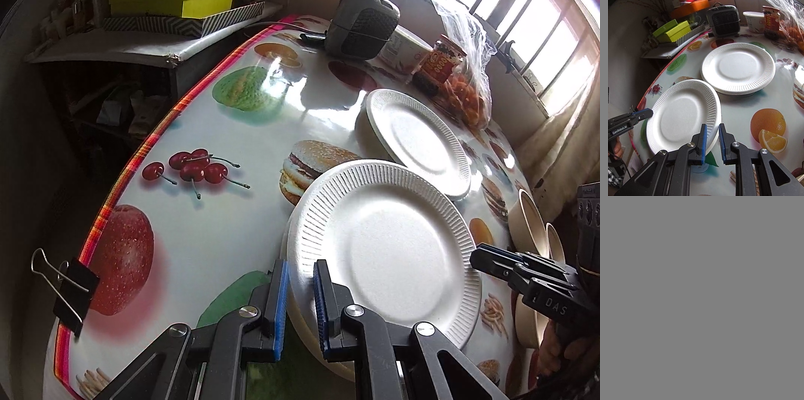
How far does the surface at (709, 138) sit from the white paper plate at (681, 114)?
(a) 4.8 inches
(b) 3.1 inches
b
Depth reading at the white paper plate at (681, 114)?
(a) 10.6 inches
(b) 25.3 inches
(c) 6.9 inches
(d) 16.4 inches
c
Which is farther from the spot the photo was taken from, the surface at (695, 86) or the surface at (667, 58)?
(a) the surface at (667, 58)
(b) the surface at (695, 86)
a
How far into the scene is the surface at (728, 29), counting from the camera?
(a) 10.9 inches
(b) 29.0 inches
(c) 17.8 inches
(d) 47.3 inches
a
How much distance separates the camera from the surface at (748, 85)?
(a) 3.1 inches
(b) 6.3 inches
b
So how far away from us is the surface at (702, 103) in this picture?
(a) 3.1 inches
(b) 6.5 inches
b
